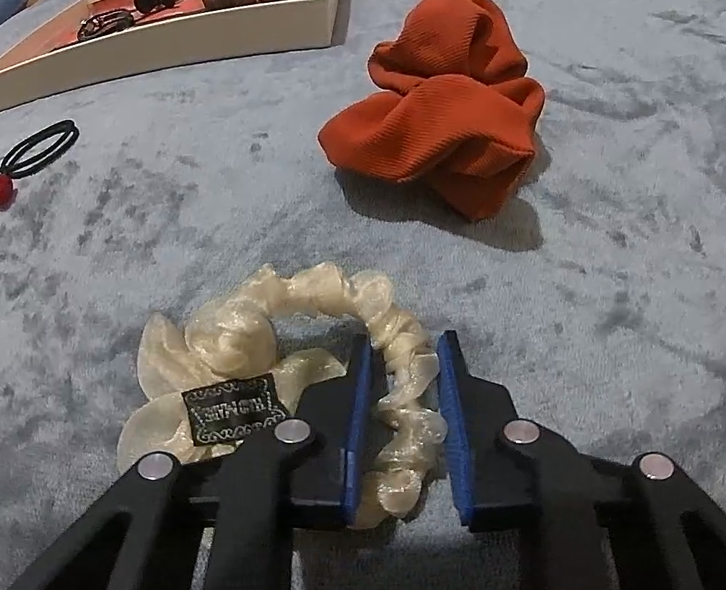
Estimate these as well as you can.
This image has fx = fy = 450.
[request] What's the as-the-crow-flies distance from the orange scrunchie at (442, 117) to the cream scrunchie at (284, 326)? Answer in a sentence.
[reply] It's about 7.8 cm.
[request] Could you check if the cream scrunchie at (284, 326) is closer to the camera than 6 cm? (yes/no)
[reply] no
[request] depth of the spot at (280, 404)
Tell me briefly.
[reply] Looks like 11.0 cm.
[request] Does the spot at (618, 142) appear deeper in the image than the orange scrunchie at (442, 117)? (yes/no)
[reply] yes
